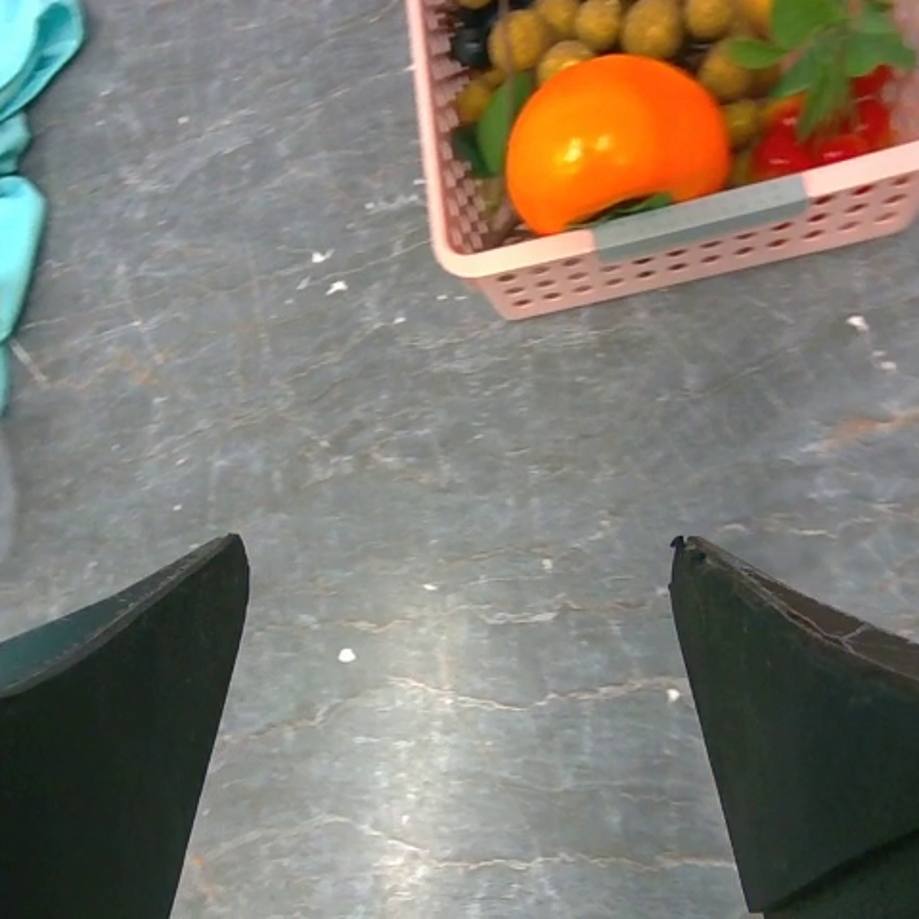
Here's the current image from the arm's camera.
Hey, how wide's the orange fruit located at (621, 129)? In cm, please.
Roughly 5 cm.
